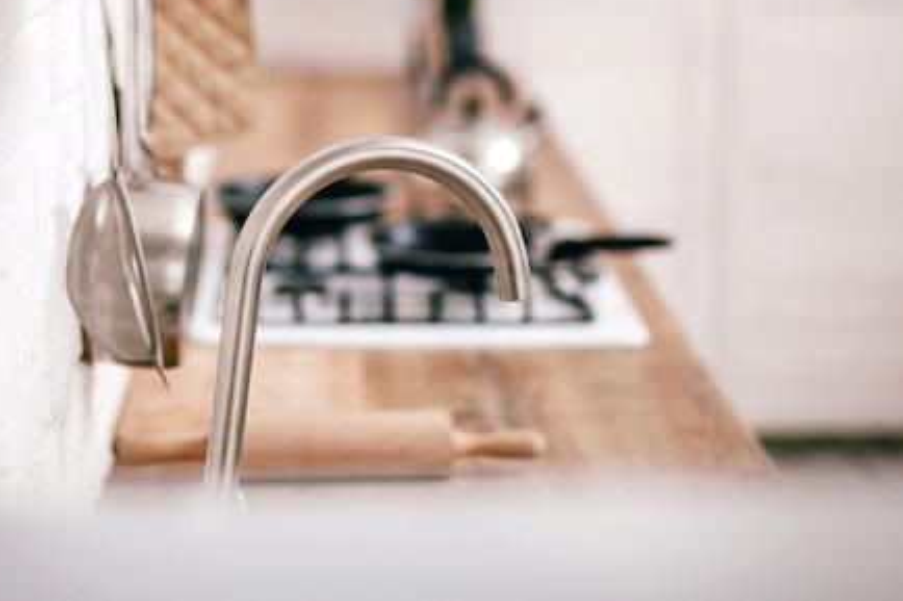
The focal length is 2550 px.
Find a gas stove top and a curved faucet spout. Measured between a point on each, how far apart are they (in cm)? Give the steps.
Gas stove top: pixel (410, 304), depth ≈ 279.7 cm
Curved faucet spout: pixel (267, 238), depth ≈ 192.2 cm
Difference in the image plane ≈ 19.0 cm
Depth difference = 279.7 − 192.2 = 87.5 cm
Straight-line distance = √(difference in the image plane² + depth difference²) = √(19.0² + 87.5²) = 89.5 cm
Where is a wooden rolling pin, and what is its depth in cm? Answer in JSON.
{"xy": [342, 448], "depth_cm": 230.1}
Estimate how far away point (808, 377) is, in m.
4.649
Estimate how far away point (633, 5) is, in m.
4.532
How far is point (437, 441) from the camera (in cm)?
230.6
